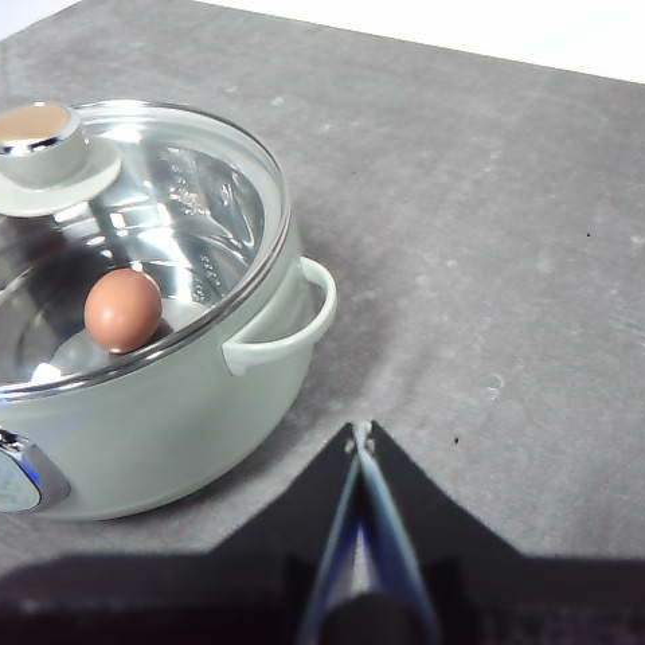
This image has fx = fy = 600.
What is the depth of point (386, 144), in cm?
61.7
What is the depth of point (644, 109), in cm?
64.5
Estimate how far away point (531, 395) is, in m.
0.41
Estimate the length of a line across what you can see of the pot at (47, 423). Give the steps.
Physical span: about 25.4 cm
Opposite edges: (129, 101), (129, 513)
Apparent span = 513 - 101 = 412 px
